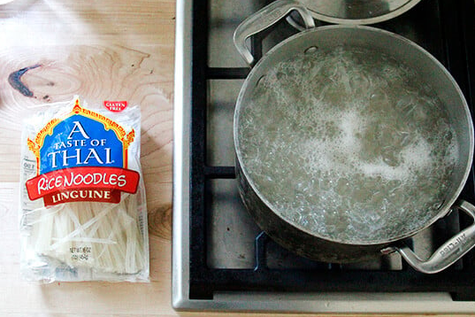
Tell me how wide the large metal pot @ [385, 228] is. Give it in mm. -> 280 millimeters
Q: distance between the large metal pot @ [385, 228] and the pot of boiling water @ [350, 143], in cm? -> 11.3 centimeters
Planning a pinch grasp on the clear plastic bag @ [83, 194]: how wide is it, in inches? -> 6.0 inches
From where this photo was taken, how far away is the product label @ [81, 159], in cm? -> 114.4 centimeters
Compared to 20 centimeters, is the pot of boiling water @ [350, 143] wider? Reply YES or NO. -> YES
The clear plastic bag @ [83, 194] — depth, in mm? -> 1137 millimeters
